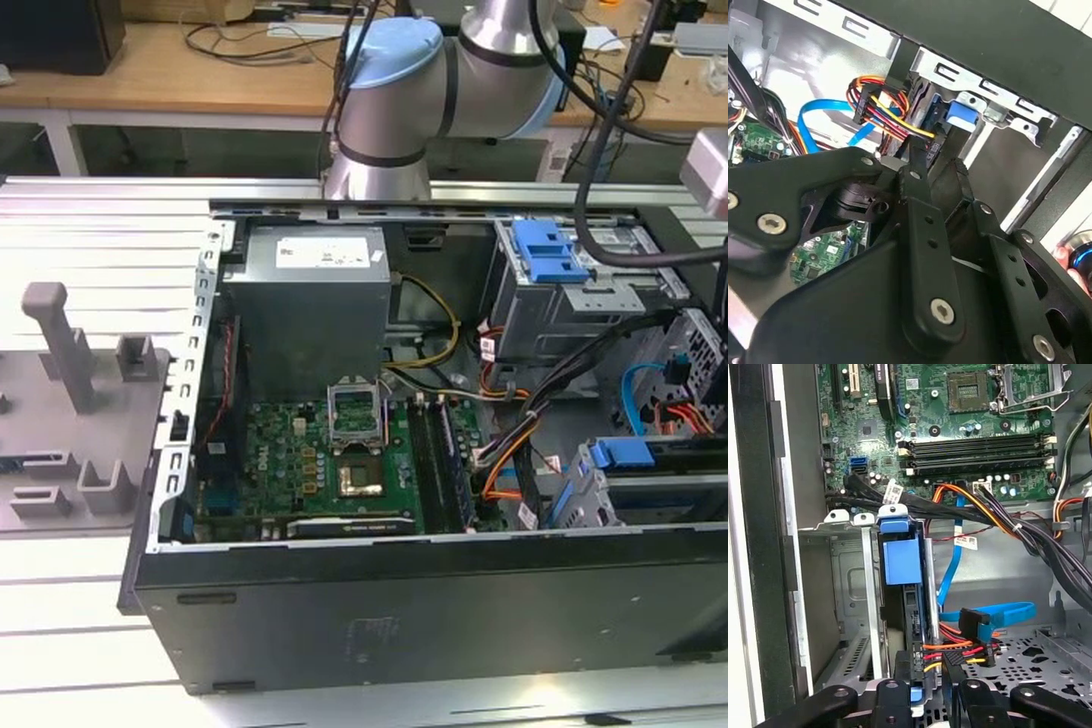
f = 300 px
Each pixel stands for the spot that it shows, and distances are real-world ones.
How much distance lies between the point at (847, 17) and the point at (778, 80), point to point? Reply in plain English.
It's about 8.2 in.
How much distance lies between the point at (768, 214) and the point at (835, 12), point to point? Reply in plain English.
It's about 4.1 in.
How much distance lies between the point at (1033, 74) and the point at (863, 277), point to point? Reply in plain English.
It's about 4.9 in.
